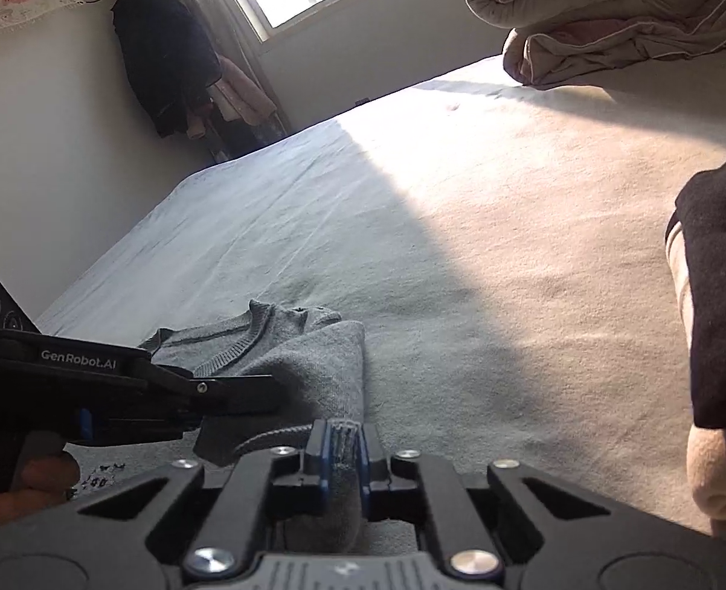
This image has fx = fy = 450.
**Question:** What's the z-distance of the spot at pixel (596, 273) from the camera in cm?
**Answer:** I'd estimate 23.9 cm.

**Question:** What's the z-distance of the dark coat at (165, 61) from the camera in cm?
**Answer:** I'd estimate 209.2 cm.

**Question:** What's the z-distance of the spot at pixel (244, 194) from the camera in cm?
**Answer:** I'd estimate 98.0 cm.

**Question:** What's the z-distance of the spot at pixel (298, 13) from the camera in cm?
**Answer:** I'd estimate 218.7 cm.

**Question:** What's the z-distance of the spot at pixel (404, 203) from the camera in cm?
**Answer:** I'd estimate 46.6 cm.

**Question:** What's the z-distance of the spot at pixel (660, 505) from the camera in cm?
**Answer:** I'd estimate 12.5 cm.

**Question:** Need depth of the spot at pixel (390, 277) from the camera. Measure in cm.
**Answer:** Somewhere near 35.1 cm.

